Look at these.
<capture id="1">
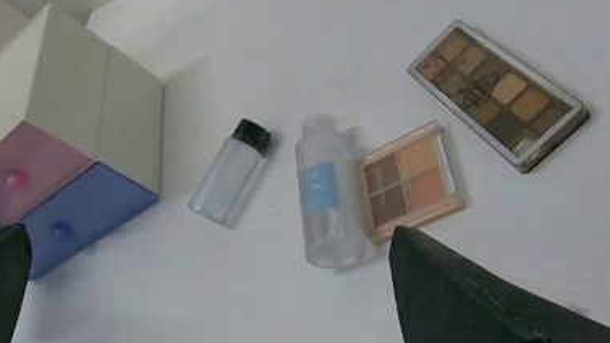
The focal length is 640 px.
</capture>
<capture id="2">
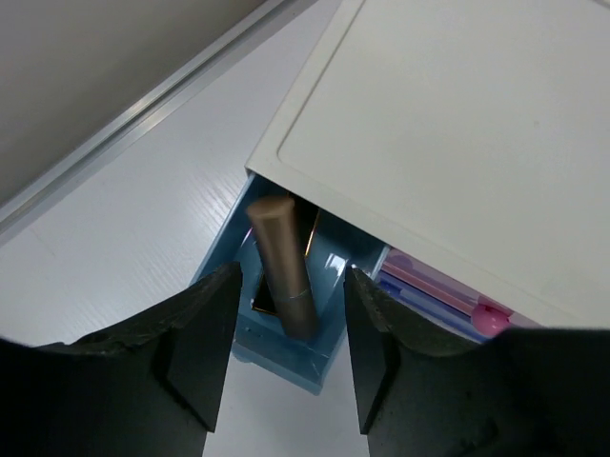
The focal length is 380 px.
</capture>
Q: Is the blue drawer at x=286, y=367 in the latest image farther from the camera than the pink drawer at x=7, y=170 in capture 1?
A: no
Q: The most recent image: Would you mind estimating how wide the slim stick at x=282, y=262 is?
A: 20 mm
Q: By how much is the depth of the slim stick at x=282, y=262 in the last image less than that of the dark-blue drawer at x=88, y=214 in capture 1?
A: 478 mm
